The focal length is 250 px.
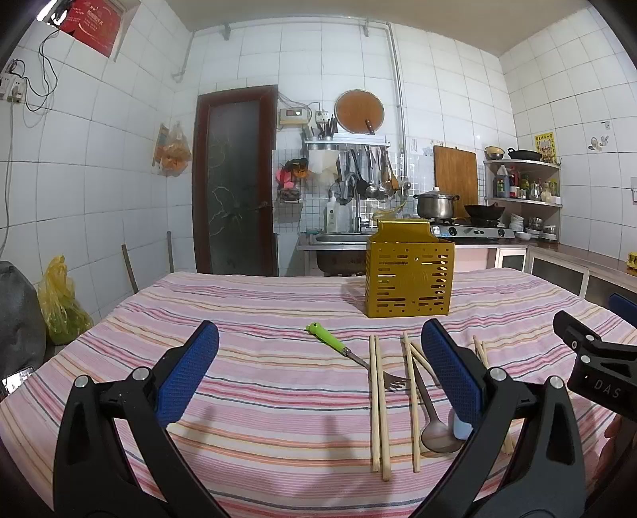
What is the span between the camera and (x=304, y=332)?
355mm

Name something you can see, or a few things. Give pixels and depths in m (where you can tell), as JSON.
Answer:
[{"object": "striped tablecloth", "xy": [258, 318], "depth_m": 0.391}, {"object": "yellow bag", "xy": [60, 303]}, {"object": "sink", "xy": [338, 238]}, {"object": "green-handled fork", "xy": [350, 354], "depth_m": 0.292}, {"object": "gold slotted utensil holder", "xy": [410, 275], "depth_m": 0.390}, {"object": "brown metal spoon", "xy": [433, 421], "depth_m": 0.167}]

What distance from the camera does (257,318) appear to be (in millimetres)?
395

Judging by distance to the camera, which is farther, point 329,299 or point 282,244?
point 282,244

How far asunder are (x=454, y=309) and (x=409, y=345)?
17.2 centimetres

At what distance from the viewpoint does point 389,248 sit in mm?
387

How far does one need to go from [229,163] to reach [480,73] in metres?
2.504

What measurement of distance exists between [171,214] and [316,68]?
1.609 m

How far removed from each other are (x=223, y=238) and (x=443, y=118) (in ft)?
6.580

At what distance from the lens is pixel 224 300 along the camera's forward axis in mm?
457

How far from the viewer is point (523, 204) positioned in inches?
63.81

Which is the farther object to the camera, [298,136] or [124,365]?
[298,136]

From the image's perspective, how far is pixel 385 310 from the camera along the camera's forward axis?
0.406 m

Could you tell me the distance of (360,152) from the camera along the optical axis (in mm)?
1592

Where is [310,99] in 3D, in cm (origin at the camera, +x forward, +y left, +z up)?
(155.2, 5.9, 113.7)

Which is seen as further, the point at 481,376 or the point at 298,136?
the point at 298,136

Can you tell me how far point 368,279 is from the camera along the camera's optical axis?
413 mm

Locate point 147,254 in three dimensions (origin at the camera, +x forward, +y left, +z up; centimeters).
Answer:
(140.8, 118.0, -0.5)
